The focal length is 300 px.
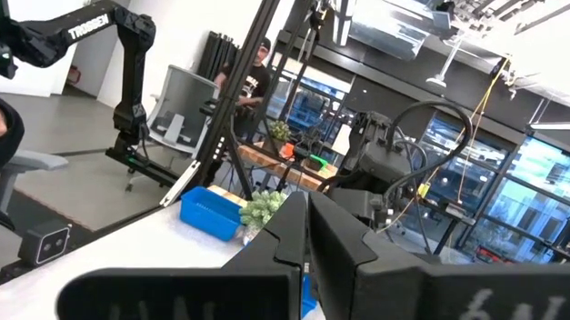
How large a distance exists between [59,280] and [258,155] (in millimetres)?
1459

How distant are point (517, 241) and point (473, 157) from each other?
1.228 m

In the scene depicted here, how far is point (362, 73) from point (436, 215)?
7.262 ft

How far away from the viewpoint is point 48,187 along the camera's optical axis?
1897mm

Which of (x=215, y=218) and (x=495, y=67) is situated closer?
(x=215, y=218)

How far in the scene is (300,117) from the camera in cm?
394.8

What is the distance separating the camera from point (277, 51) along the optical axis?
3.607 meters

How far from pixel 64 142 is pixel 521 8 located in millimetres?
4526

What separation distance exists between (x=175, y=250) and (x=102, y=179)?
2.108 m

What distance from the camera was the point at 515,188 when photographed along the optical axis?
3.844 m

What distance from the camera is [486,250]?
3946 mm

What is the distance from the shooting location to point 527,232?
382.2 cm

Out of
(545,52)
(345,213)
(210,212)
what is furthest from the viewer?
(545,52)

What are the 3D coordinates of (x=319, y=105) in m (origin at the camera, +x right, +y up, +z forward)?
(0.459, 0.718, 3.930)

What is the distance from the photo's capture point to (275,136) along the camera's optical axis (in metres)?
2.037

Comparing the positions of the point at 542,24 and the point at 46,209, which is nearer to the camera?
the point at 46,209

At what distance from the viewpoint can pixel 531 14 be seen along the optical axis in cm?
288.5

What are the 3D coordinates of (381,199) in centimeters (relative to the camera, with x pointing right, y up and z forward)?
(10.2, -4.2, 31.4)

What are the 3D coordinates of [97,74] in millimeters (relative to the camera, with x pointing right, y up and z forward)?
(-2413, 1108, 3778)

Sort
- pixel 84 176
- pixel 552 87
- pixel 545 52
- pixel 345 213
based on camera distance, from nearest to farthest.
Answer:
1. pixel 345 213
2. pixel 84 176
3. pixel 545 52
4. pixel 552 87

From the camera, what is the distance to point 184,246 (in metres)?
0.585

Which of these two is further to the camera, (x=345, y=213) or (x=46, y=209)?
(x=46, y=209)

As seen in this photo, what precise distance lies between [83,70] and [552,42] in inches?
212.86
